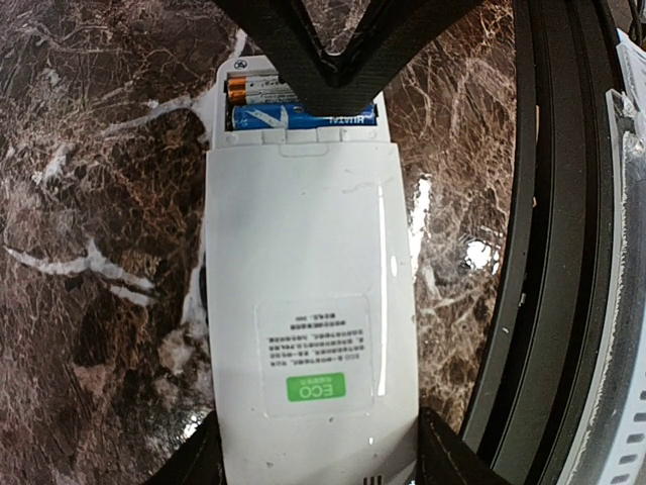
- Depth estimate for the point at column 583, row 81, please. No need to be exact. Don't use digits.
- one hundred twenty-three millimetres
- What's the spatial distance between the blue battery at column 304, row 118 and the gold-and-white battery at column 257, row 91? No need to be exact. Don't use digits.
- seventeen millimetres
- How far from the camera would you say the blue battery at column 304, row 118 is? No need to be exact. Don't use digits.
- ninety-five millimetres
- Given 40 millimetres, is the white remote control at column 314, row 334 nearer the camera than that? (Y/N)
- N
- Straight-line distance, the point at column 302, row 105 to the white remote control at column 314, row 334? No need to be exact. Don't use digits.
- sixty-four millimetres
